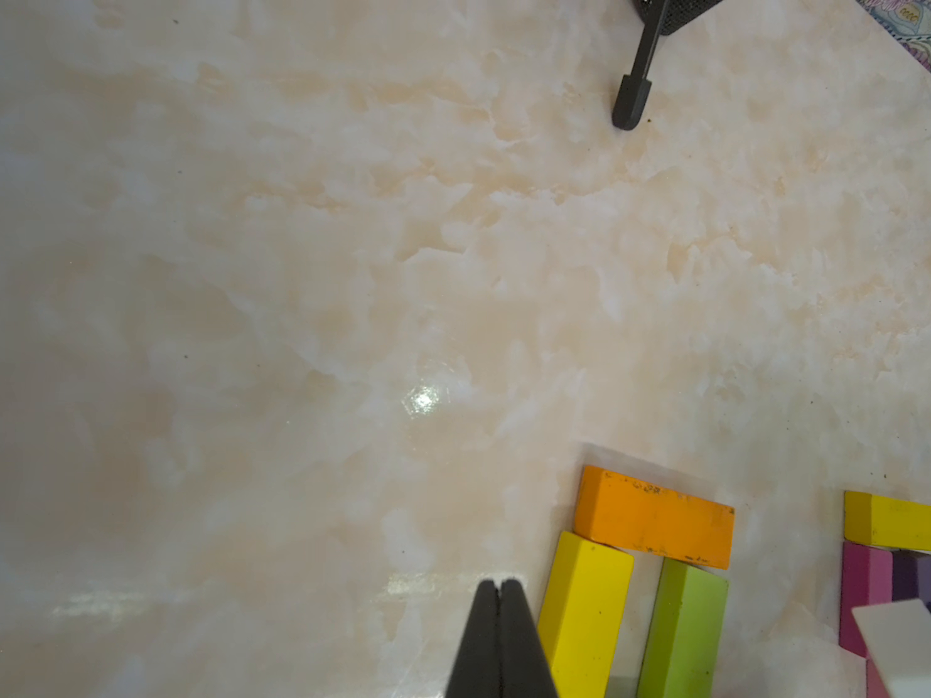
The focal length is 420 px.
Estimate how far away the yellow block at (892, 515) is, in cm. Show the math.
Actual size ≈ 2.9 cm
Endpoints: (888, 546), (895, 499)
Size in the image = √((895 − 888)² + (546 − 499)²) = 48 px
Depth = focal length × actual size ÷ size in the image = 420 × 2.9 ÷ 48 = 25.4 cm
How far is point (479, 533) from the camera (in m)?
0.166
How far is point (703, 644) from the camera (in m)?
0.192
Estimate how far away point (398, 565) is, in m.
0.152
